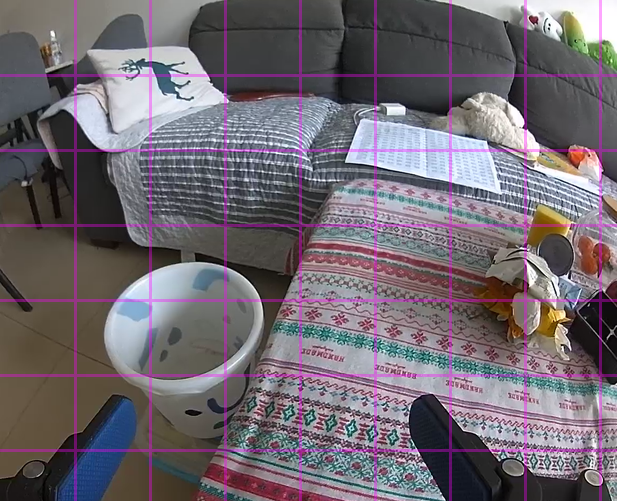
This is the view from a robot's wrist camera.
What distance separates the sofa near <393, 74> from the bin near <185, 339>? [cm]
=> 94.6 cm
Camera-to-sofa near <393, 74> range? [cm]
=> 92.7 cm
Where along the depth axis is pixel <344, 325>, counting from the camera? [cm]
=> 33.6 cm
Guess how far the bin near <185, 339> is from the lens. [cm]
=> 48.3 cm
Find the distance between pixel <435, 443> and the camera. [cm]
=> 7.5 cm
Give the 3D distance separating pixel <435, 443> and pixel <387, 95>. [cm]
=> 106.5 cm
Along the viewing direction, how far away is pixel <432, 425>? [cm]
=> 7.8 cm
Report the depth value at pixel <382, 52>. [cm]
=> 91.0 cm
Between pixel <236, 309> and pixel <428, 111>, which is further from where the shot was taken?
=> pixel <428, 111>
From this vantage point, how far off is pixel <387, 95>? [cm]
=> 96.2 cm
